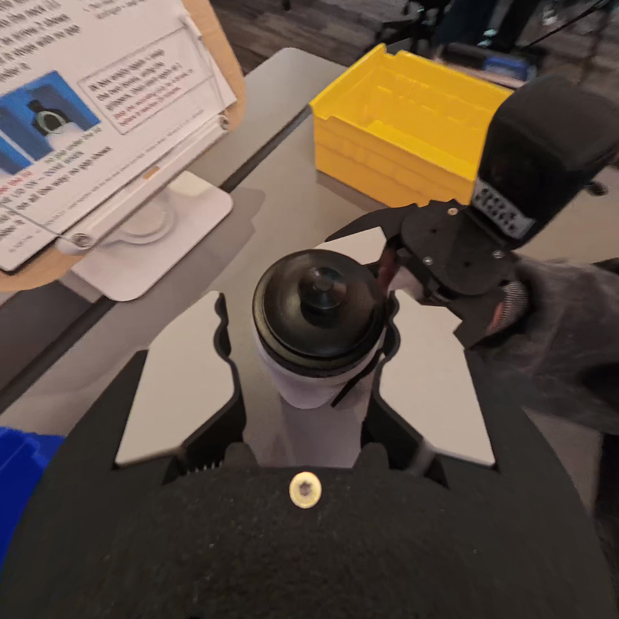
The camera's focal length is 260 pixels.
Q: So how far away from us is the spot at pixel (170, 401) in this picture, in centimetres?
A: Somewhere near 7.0 centimetres.
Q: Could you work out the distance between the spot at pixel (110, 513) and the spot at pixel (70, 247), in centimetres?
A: About 24.8 centimetres.
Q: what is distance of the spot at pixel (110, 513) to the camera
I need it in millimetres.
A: Its depth is about 49 millimetres.
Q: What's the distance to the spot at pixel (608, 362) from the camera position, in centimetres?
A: Its depth is about 26.9 centimetres.
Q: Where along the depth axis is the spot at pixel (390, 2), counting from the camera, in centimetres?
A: Roughly 216.1 centimetres from the viewpoint.
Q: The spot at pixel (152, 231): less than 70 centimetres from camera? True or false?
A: true
